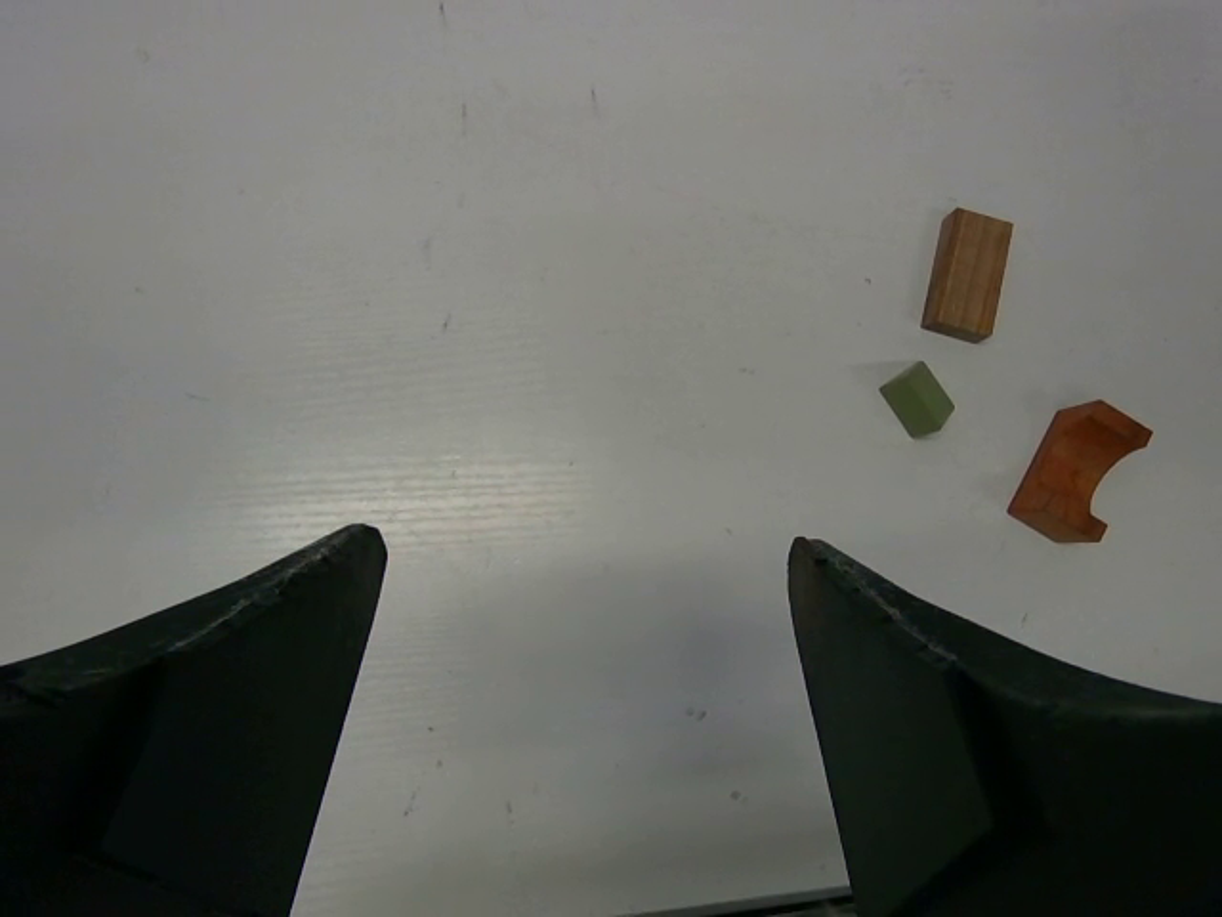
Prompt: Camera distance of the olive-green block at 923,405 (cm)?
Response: 35.3 centimetres

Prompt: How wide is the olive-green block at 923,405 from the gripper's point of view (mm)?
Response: 24 millimetres

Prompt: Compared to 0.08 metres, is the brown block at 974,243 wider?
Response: nope

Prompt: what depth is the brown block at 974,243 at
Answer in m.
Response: 0.360 metres

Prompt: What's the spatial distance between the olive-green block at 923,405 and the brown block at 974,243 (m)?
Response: 0.084 metres

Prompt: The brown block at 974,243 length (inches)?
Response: 2.4 inches

